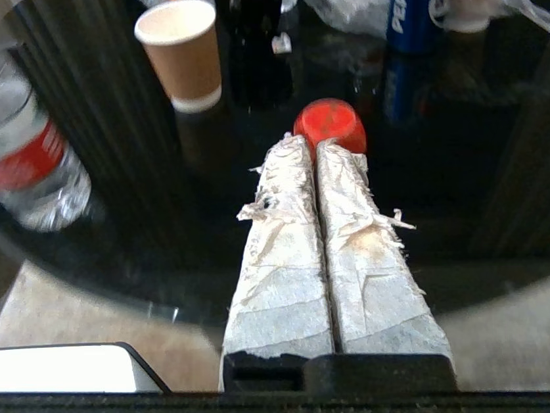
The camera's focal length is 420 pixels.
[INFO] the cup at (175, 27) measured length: 12 cm
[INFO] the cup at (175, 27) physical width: 7 cm
